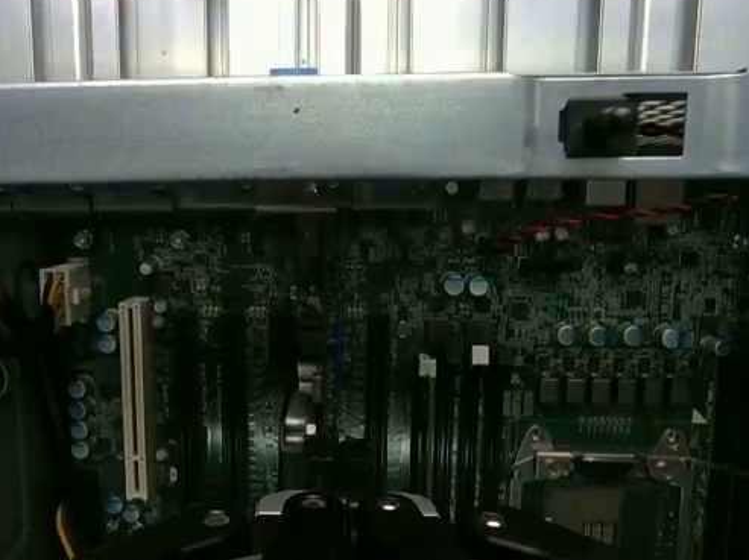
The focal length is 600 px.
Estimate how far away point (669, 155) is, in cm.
9.5
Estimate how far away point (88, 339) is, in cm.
25.9
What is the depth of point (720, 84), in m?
0.09
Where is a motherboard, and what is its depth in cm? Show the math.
Position in the image: (482, 345)
Edges: (76, 342), (716, 379)
Apparent size = √((716 - 76)² + (379 - 342)²) = 641 px
Actual size ≈ 26.9 cm
Distance from the camera = focal length × actual size / apparent size = 600 × 26.9 / 641 = 25.2 cm
